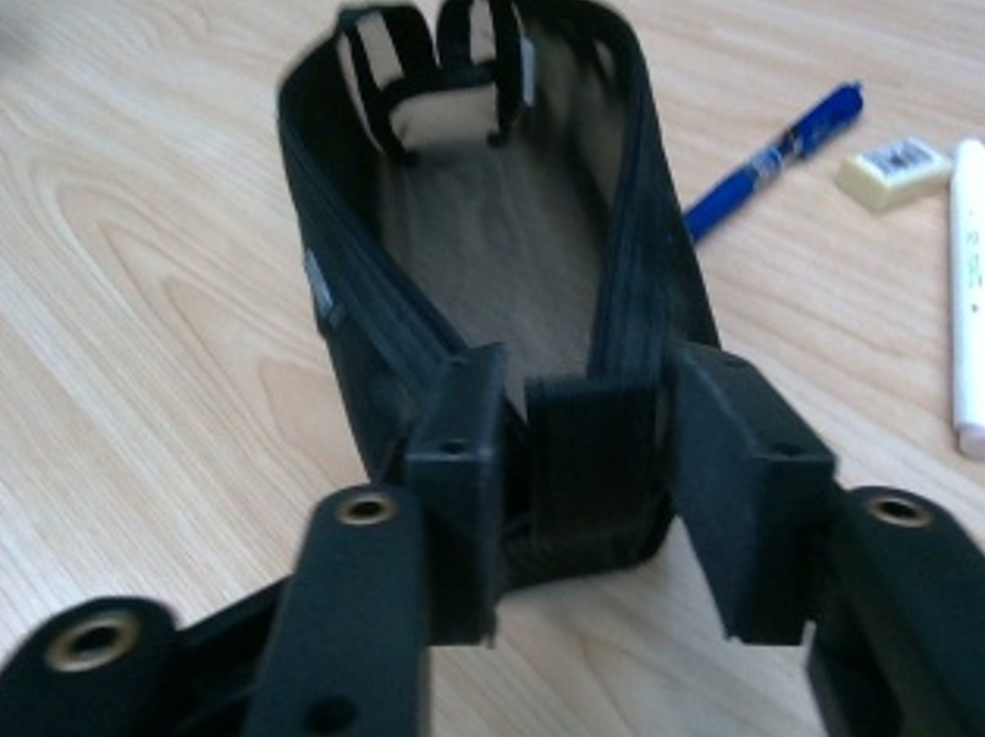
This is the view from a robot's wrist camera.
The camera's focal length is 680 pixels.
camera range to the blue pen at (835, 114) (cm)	28
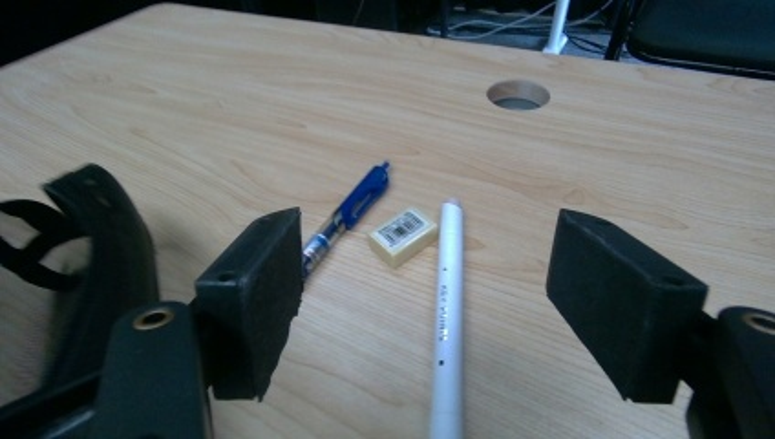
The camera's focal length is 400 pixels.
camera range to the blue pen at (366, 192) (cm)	24
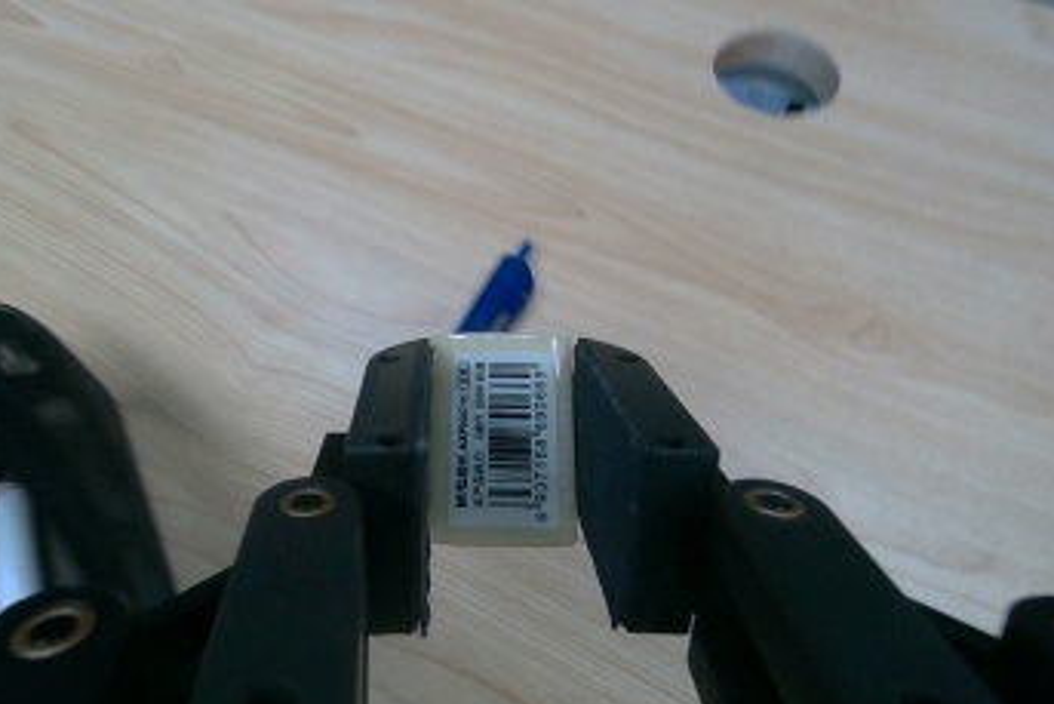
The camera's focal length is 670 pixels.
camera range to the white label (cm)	11
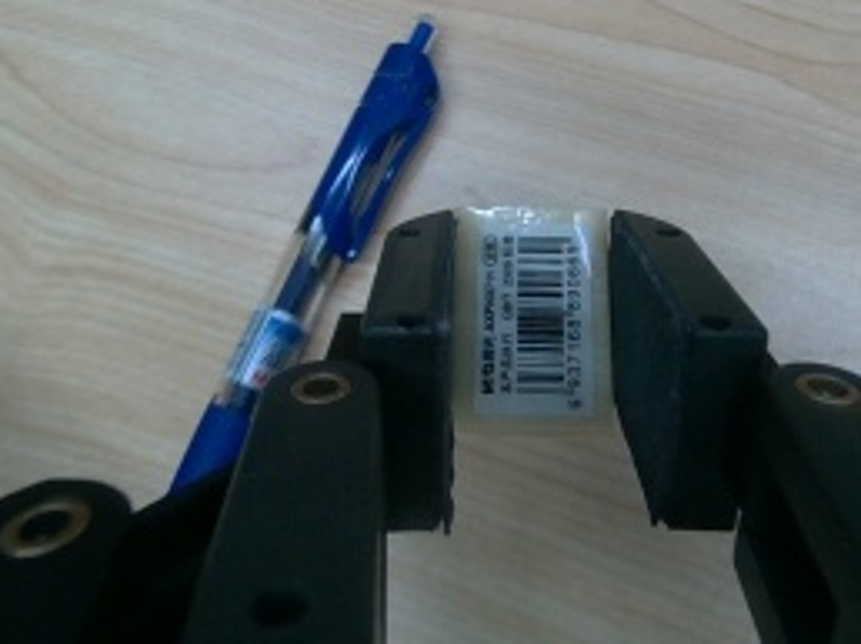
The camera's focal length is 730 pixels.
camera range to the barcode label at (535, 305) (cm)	11
